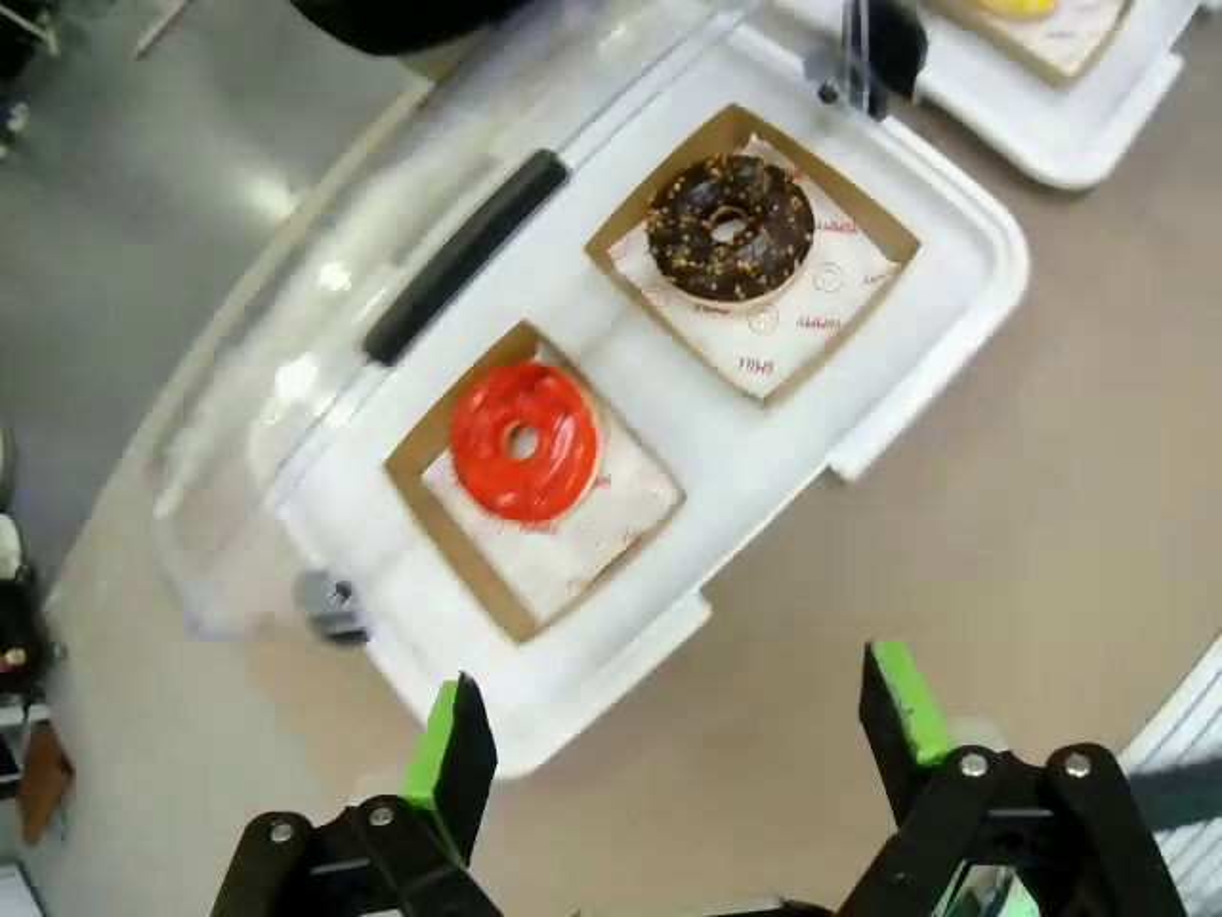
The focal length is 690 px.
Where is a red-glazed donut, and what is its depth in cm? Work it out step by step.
Pixel: (524, 396)
Edges: (525, 362), (525, 522)
Apparent size = 522 − 362 = 160 px
Actual size ≈ 8.9 cm
Distance = focal length × actual size / apparent size = 690 × 8.9 / 160 = 38.4 cm
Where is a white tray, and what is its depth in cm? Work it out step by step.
Pixel: (739, 457)
Edges: (501, 252), (769, 520)
Apparent size = √((769 − 501)² + (520 − 252)²) = 379 px
Actual size ≈ 22.8 cm
Distance = focal length × actual size / apparent size = 690 × 22.8 / 379 = 41.5 cm
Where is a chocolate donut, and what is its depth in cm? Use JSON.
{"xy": [718, 190], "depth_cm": 37.3}
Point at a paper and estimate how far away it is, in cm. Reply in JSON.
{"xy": [757, 348], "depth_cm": 38.1}
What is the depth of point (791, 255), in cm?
36.5
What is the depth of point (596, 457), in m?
0.377
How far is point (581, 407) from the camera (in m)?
0.373
